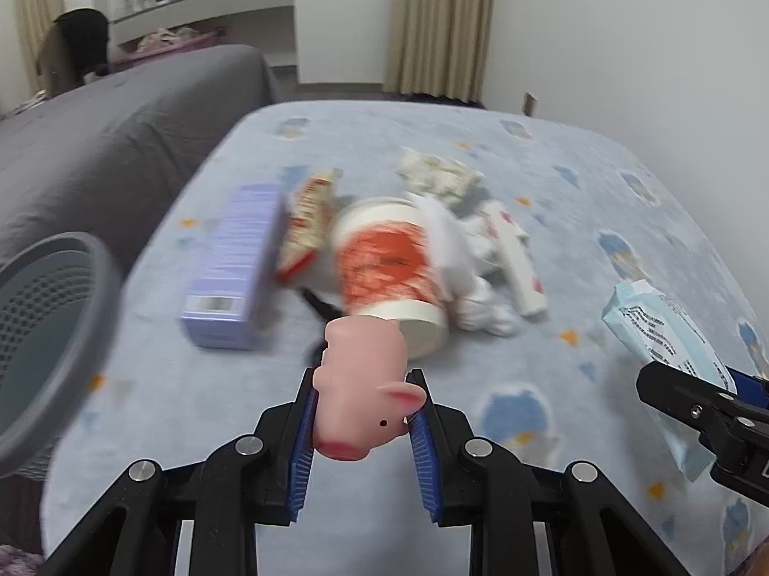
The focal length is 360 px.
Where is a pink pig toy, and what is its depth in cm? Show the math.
Pixel: (364, 394)
Endpoints: (315, 388), (420, 387)
Apparent size = sqrt((420 - 315)^2 + (388 - 387)^2) = 105 px
Physical size ≈ 3.0 cm
Depth = focal length * physical size / apparent size = 360 * 3.0 / 105 = 10.3 cm
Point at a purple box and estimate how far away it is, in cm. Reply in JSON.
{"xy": [232, 281], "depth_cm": 21.7}
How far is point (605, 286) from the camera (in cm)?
26.4
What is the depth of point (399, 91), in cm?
176.5
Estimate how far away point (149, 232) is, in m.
0.611
